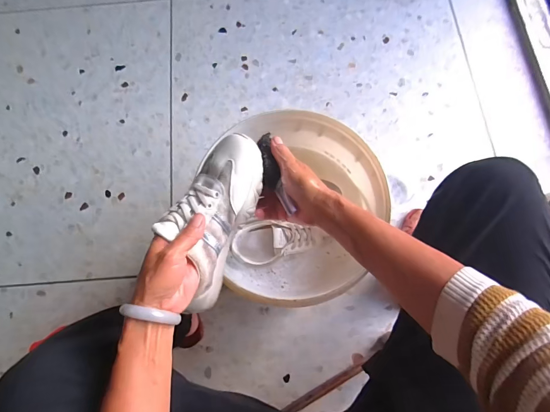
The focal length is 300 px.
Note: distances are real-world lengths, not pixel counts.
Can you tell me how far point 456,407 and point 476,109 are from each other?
2.821 feet

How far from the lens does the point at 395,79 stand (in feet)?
3.049

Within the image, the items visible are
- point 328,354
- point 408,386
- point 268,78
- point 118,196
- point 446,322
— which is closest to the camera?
point 446,322

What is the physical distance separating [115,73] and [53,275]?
0.615 meters

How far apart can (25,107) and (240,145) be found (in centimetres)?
90.6

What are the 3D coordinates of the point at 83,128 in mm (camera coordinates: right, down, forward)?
(-562, -228, 894)

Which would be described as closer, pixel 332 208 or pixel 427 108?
pixel 332 208

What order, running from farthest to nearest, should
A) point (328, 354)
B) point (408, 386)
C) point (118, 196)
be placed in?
1. point (118, 196)
2. point (328, 354)
3. point (408, 386)

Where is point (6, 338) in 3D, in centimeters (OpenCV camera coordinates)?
(-67.6, 33.5, 76.7)

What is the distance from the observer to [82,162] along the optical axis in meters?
0.867

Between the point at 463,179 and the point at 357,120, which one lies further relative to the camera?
the point at 357,120

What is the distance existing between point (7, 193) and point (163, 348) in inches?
32.71

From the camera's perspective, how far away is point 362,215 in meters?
0.337

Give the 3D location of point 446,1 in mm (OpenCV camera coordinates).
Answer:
(567, -679, 1008)

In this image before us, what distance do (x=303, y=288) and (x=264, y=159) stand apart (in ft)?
0.883

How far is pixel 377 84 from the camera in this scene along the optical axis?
0.922 metres

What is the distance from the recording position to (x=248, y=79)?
0.930 meters

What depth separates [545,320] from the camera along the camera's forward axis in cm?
23.3

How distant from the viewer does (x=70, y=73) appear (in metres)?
0.936

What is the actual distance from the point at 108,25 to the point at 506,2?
1311 mm

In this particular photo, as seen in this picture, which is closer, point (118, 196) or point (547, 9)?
point (118, 196)

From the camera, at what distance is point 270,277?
1.852ft

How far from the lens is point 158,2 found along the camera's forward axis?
1.007 metres
